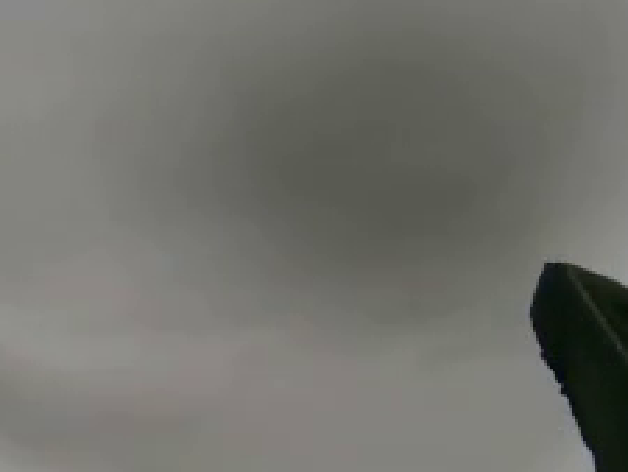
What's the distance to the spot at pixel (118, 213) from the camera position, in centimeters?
14.1cm
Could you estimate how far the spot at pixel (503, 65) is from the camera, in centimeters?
13.4cm
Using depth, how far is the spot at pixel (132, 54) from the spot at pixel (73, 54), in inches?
0.3in
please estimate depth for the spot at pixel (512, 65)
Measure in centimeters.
13.4cm
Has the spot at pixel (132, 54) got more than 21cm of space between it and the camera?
no
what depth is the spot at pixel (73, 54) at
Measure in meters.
0.121m
